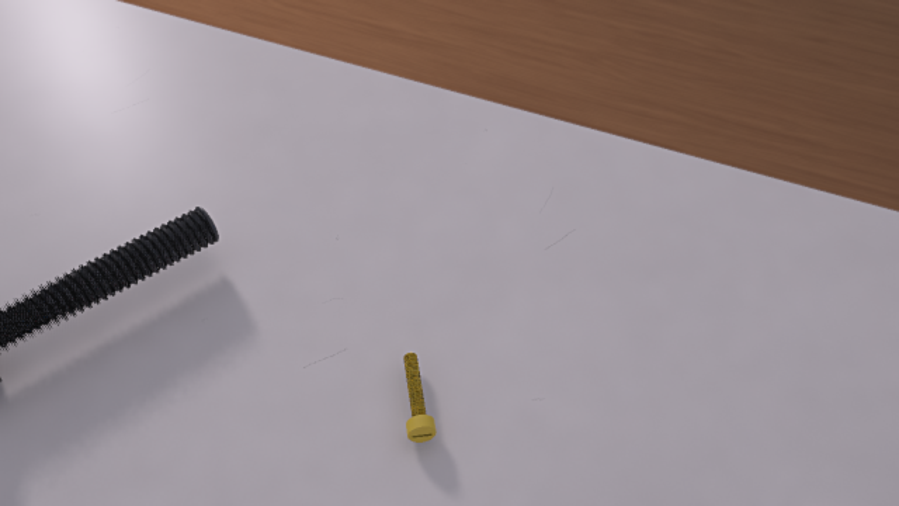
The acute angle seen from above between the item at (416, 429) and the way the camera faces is 12 degrees.
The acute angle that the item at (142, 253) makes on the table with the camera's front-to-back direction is 44 degrees.
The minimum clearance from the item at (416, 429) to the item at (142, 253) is 9 cm.
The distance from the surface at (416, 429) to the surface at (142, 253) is 12 cm.
